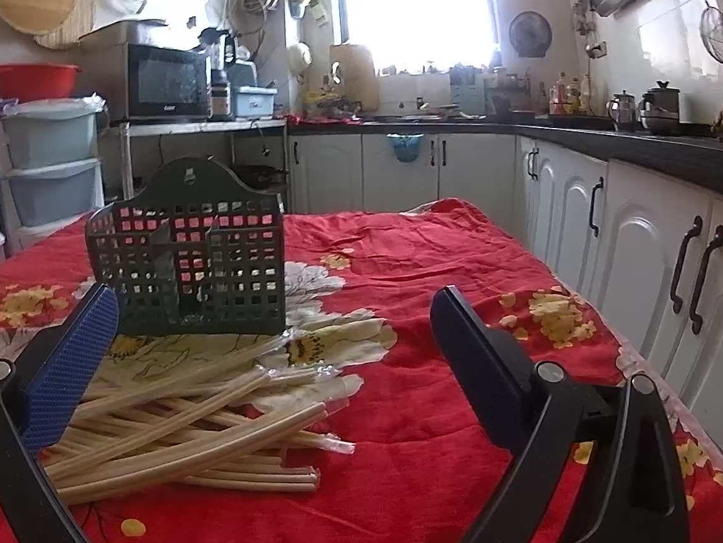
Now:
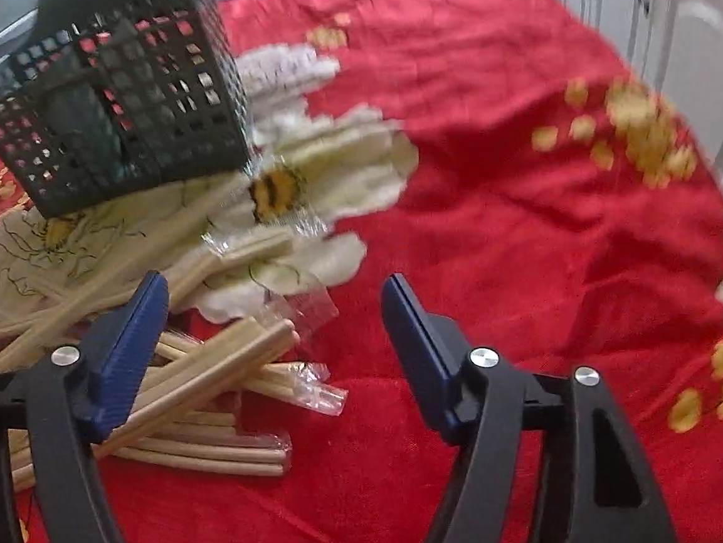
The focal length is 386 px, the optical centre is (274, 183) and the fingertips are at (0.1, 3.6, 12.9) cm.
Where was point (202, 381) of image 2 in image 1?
[256, 435]
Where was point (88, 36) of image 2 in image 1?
[182, 217]
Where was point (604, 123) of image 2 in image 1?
[525, 315]
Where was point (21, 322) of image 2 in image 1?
[92, 392]
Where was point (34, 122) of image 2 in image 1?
[130, 262]
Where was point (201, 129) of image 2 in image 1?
[258, 303]
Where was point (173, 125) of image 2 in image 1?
[238, 296]
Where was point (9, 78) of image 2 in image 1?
[110, 223]
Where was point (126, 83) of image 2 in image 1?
[219, 259]
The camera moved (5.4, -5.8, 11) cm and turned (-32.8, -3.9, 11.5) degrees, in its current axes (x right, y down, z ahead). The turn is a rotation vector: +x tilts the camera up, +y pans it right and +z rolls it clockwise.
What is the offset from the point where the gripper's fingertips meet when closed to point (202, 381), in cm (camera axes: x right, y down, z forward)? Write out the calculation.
In image 1: (256, 435)
Lens distortion: too large to triangulate
Estimated depth: about 13.1 cm
Right of the camera: about -2.8 cm
Down from the camera: about 7.5 cm
Offset = (right, down, depth) - fingertips = (-2.8, 7.5, 13.1) - (0.1, 3.6, 12.9) = (-2.9, 3.9, 0.2) cm
Between the fingers? no
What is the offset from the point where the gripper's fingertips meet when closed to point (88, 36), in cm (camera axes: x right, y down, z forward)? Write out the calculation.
In image 1: (182, 217)
Lens distortion: too large to triangulate
Estimated depth: about 24.2 cm
Right of the camera: about -13.6 cm
Down from the camera: about -10.7 cm
Offset = (right, down, depth) - fingertips = (-13.6, -10.7, 24.2) - (0.1, 3.6, 12.9) = (-13.7, -14.3, 11.3) cm
Between the fingers? no
